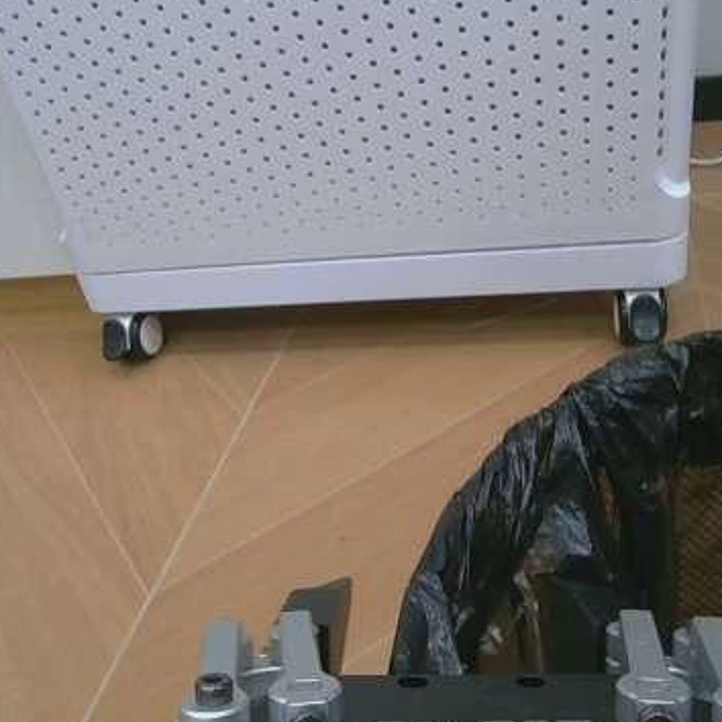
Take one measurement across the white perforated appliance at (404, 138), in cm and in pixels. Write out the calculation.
True size ≈ 53.3 cm
Endpoints: (33, 138), (688, 138)
Apparent size = 688 − 33 = 655 px
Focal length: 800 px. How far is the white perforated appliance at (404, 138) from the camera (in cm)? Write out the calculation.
Distance = focal length × true size ÷ apparent size = 800 × 53.3 ÷ 655 = 65.1 cm
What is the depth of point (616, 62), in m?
0.561
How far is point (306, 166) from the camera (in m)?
0.649
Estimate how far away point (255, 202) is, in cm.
67.6
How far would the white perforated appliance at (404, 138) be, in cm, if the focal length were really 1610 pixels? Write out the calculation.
Distance = focal length × true size ÷ apparent size = 1610 × 53.3 ÷ 655 = 131.0 cm
